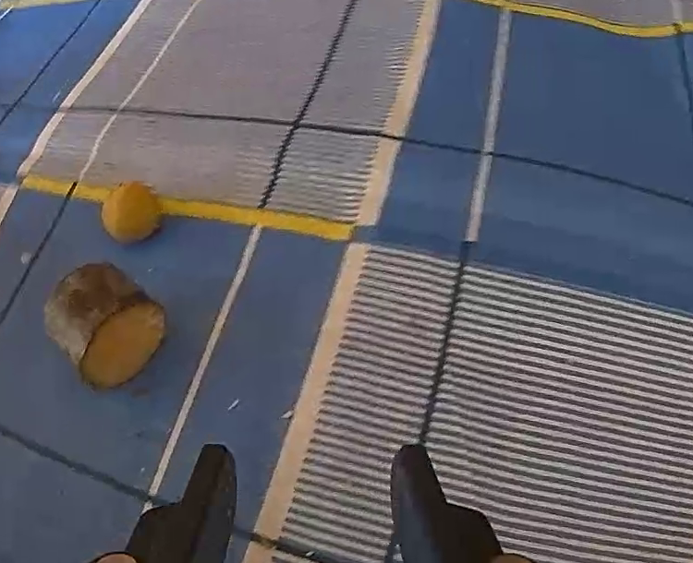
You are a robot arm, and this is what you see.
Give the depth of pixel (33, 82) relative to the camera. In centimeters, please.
28.4 centimeters

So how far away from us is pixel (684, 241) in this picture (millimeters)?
188 millimeters

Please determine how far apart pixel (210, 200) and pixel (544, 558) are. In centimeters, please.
17.7 centimeters

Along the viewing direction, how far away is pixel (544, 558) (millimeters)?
144 millimeters

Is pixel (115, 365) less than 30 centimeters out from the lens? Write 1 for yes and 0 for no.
1

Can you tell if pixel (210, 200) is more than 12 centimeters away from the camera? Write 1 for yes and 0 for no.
1

